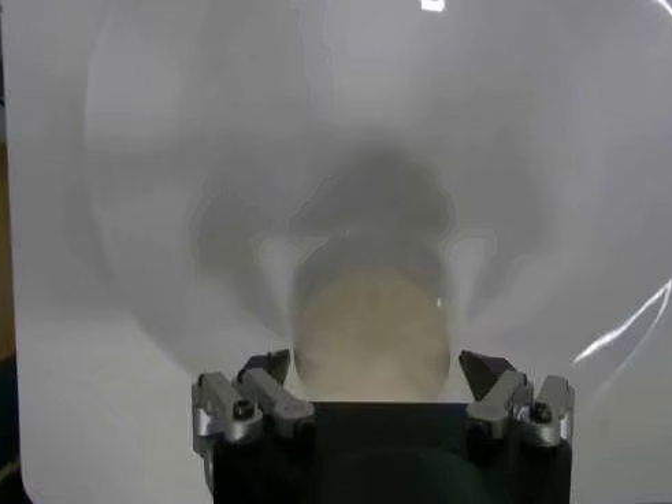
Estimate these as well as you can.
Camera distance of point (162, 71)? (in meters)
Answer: That's 0.224 meters.
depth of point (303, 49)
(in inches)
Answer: Close to 9.2 inches.
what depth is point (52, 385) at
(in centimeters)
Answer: I'd estimate 25.2 centimeters.
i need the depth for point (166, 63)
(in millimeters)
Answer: 224 millimeters or so.
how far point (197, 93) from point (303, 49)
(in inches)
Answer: Somewhere around 2.3 inches.
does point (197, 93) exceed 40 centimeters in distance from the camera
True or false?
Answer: False
